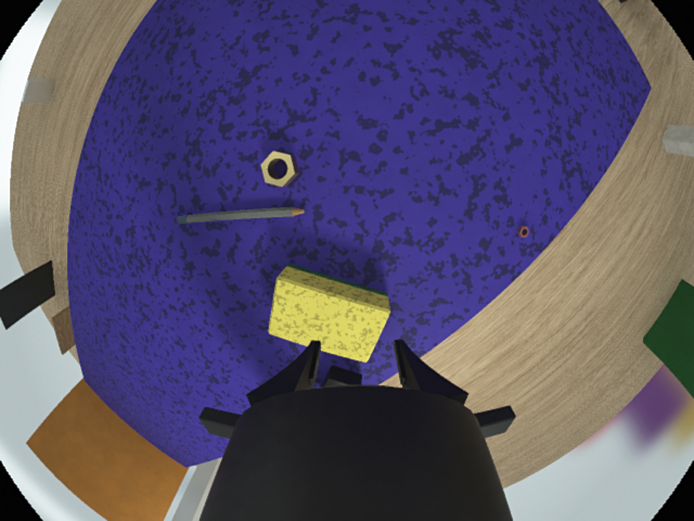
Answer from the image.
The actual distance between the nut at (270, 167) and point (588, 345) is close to 2.013 metres.
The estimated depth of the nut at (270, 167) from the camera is 0.185 metres.
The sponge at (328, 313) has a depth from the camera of 0.200 metres.
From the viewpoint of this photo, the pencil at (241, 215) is 0.201 metres away.
